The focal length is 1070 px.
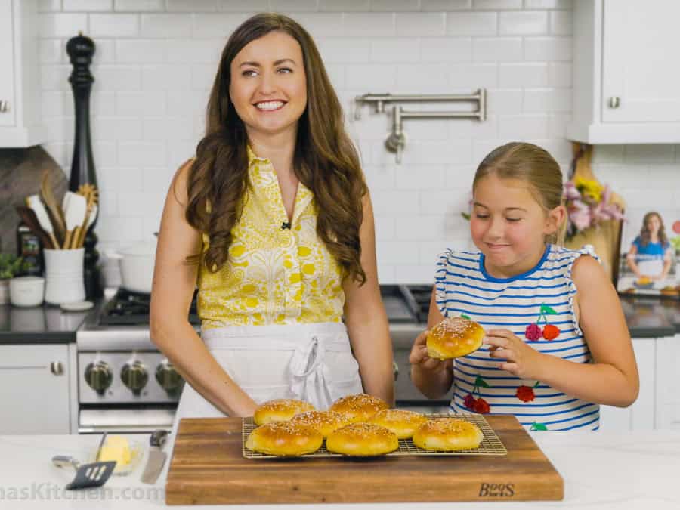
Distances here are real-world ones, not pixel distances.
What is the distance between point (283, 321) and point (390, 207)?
60.0 inches

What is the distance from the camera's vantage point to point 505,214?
7.08 feet

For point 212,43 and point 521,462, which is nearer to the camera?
point 521,462

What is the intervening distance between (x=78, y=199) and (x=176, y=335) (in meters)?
1.43

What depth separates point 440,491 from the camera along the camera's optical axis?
64.7 inches

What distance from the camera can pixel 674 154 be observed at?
3990 millimetres

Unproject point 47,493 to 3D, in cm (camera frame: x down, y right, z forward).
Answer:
(38, -46, 169)

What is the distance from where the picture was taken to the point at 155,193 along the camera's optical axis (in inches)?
156

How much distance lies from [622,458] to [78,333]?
75.7 inches

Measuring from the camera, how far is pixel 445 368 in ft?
7.50

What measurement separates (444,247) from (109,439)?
231cm

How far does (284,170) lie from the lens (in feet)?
8.44

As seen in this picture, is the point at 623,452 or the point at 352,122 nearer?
the point at 623,452

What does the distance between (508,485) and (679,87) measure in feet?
7.63

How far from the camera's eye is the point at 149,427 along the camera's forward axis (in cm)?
334

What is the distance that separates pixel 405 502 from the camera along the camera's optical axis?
1.64m

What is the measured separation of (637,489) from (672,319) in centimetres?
183

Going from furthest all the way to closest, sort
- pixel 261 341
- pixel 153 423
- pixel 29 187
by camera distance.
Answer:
pixel 29 187
pixel 153 423
pixel 261 341

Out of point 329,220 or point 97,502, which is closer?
point 97,502

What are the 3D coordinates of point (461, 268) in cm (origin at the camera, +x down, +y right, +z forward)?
(3, 27, 239)

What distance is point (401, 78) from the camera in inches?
155

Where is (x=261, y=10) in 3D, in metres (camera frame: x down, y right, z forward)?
(-0.89, -0.29, 3.89)

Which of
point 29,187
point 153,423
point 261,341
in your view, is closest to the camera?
point 261,341
